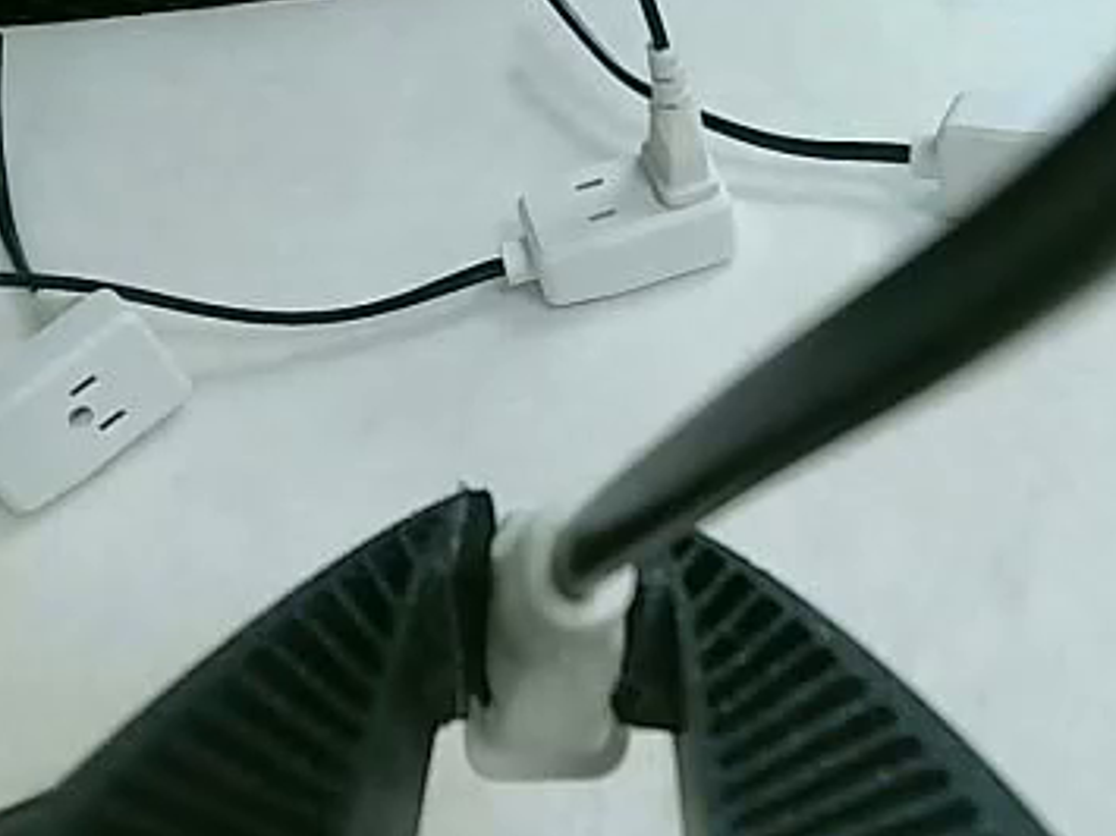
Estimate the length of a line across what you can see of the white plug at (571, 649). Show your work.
Real size: about 1.2 cm
Endpoints: (489, 645), (624, 653)
Apparent size = sqrt((624 - 489)^2 + (653 - 645)^2) = 135 px
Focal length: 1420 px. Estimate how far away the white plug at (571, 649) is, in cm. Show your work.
Distance = focal length * real size / apparent size = 1420 * 1.2 / 135 = 12.6 cm
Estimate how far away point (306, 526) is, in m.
0.31
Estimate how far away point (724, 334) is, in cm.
31.7
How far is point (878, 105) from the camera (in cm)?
35.1
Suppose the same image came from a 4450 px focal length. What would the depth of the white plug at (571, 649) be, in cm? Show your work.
Distance = focal length * real size / apparent size = 4450 * 1.2 / 135 = 39.6 cm
